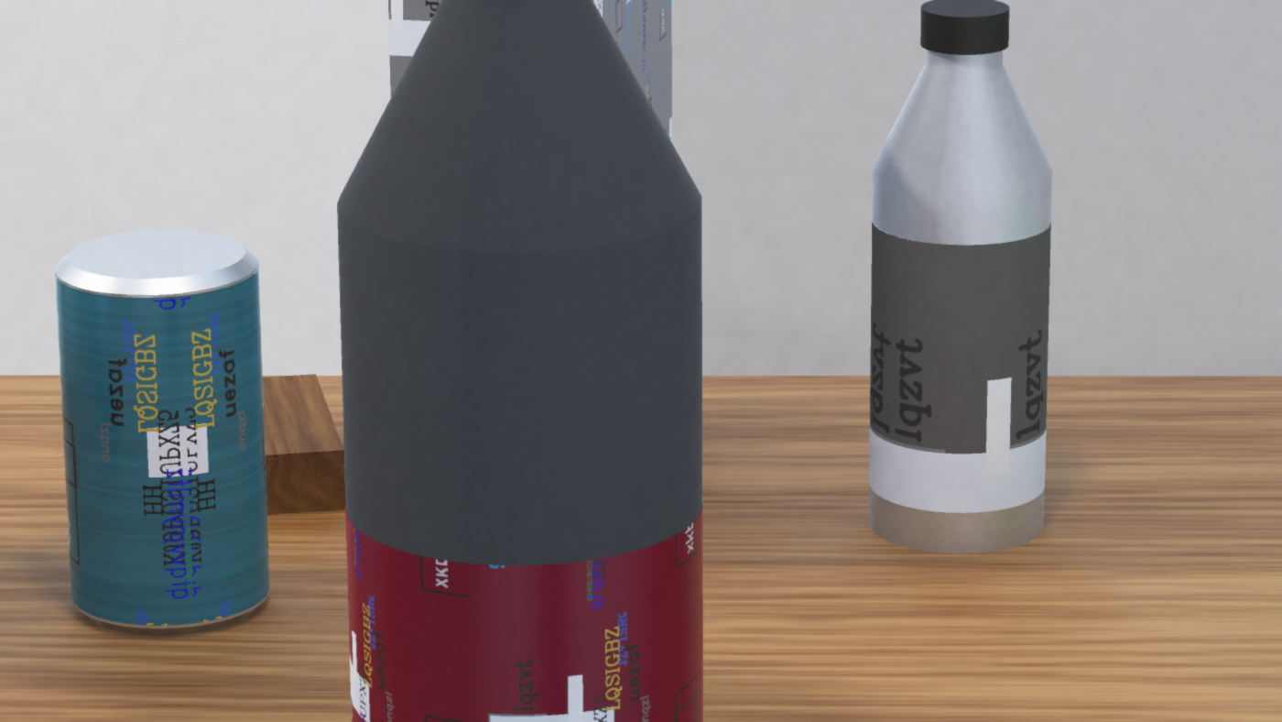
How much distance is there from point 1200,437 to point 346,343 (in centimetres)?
62.2

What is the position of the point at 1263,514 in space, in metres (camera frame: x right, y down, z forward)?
(0.220, 0.054, 1.476)

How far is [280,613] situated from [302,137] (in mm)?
1115

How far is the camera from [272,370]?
252.5 cm

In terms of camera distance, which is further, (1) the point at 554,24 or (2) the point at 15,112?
(2) the point at 15,112

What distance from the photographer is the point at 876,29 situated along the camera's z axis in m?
4.17

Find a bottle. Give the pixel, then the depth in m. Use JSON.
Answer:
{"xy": [960, 300], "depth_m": 1.412}

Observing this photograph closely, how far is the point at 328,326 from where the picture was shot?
2.52 metres

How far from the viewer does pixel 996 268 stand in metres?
1.41

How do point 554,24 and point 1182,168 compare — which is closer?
point 554,24

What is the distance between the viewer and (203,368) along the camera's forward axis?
1344 millimetres

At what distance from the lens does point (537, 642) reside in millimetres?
994

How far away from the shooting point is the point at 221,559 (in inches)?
53.78

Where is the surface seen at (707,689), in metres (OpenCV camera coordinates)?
(0.021, 0.104, 1.324)

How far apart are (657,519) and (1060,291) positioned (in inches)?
133.65

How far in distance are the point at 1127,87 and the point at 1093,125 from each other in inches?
2.14

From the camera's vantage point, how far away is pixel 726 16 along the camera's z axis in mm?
4090

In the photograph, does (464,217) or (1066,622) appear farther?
(1066,622)
